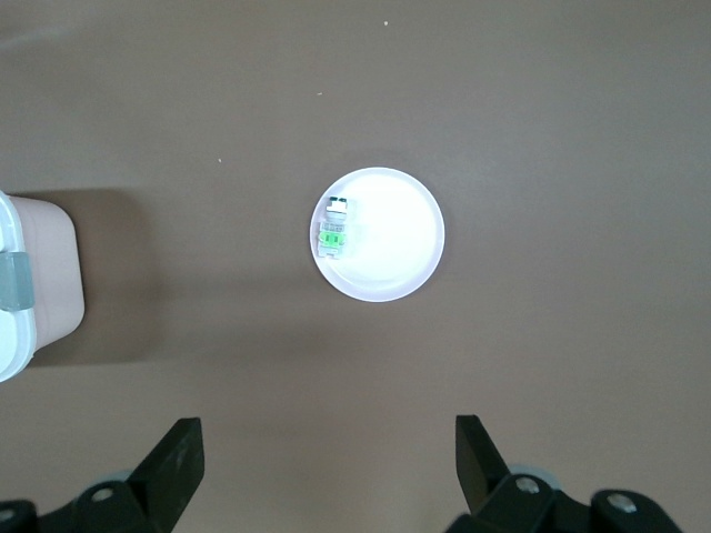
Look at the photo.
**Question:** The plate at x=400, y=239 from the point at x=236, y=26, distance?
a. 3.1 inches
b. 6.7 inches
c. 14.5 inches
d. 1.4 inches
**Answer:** c

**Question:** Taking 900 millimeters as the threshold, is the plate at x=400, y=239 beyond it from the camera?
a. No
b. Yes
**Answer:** a

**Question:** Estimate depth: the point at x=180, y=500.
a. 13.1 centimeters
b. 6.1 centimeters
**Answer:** a

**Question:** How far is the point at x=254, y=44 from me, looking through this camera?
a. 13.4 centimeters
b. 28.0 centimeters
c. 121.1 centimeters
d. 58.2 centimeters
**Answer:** d

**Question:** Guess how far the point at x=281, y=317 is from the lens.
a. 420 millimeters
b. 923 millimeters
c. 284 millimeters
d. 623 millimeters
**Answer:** d

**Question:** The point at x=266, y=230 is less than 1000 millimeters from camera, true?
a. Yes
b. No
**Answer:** a

